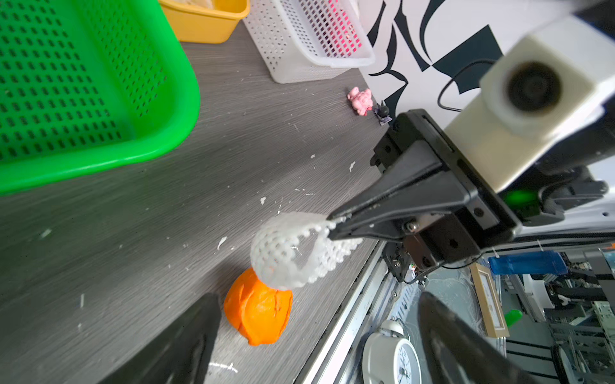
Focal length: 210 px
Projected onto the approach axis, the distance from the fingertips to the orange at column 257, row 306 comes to 6.4 centimeters.
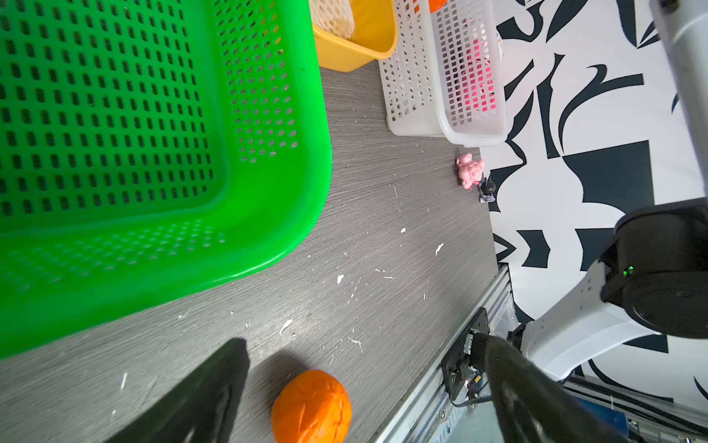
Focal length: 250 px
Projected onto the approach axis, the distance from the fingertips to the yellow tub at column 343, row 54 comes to 23.5 centimeters.
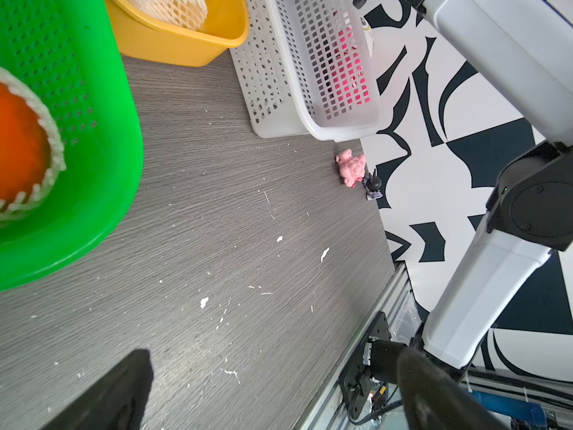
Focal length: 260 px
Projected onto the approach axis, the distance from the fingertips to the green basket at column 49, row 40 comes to 11.0 centimeters.
